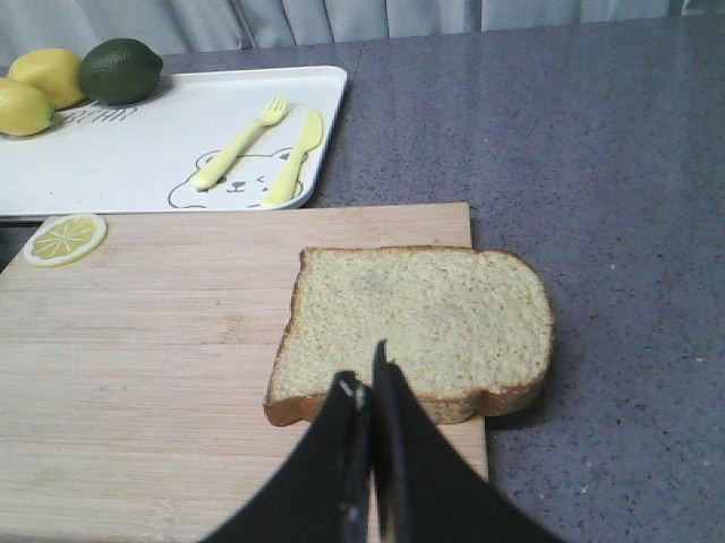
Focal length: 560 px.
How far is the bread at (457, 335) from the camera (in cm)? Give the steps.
Physical size ≈ 13.9 cm
Edges: (283, 336), (552, 335)
Size in the image = √((552 − 283)² + (336 − 335)²) = 269 px
Depth = focal length × physical size ÷ size in the image = 560 × 13.9 ÷ 269 = 28.9 cm
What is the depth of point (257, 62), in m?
0.68
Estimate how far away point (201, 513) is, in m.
0.25
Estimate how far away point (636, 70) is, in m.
0.55
